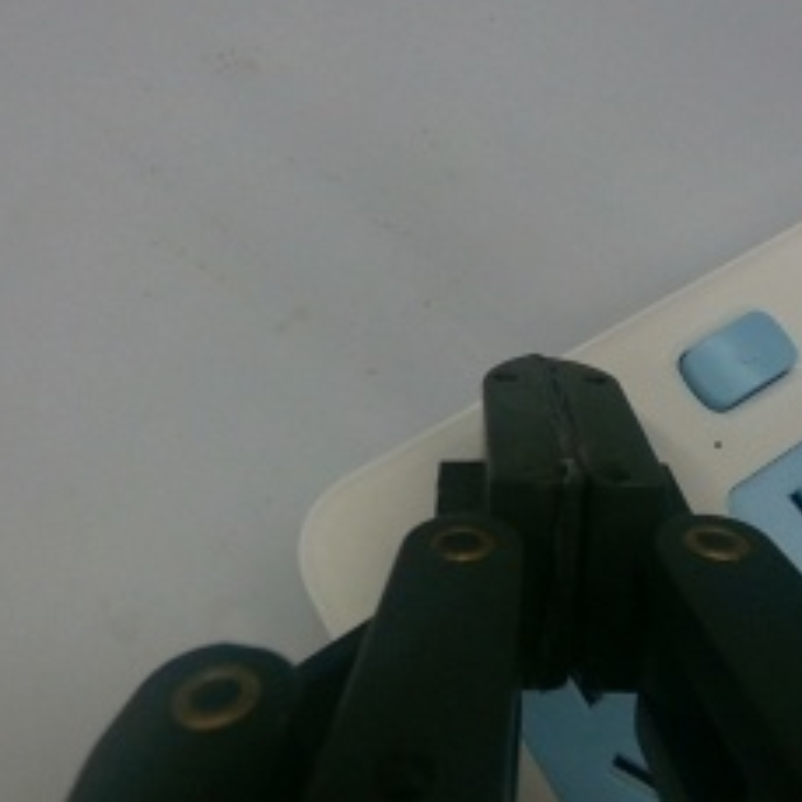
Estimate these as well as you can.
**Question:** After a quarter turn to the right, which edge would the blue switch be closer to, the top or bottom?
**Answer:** Bottom

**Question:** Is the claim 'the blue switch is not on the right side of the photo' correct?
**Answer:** No

